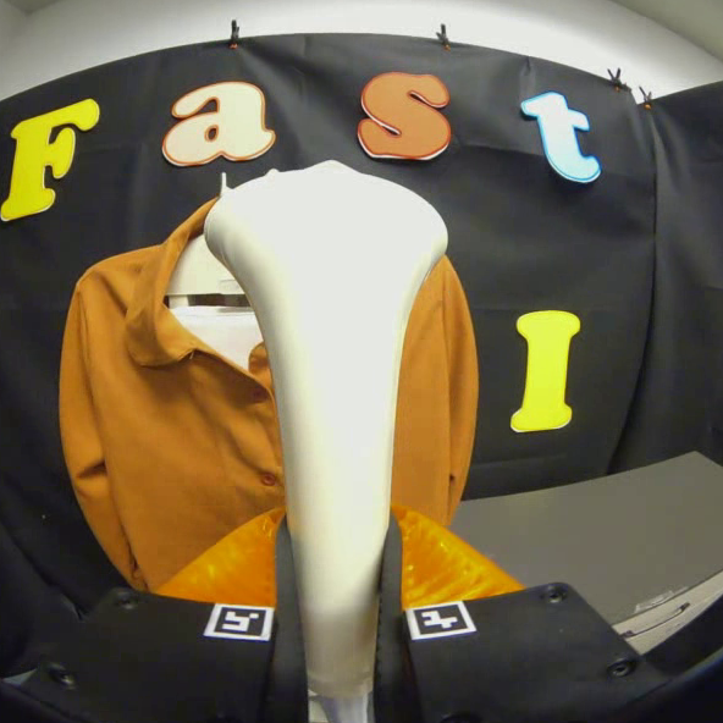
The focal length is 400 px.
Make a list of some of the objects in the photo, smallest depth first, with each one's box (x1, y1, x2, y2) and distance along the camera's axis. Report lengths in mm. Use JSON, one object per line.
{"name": "brown shirt", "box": [60, 199, 479, 589], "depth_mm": 345}
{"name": "white clothes hanger", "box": [166, 172, 243, 307], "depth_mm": 348}
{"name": "yellow letter", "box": [0, 99, 99, 222], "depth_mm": 623}
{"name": "yellow letter", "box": [162, 82, 276, 166], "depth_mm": 679}
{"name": "yellow letter", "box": [510, 310, 580, 432], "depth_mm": 781}

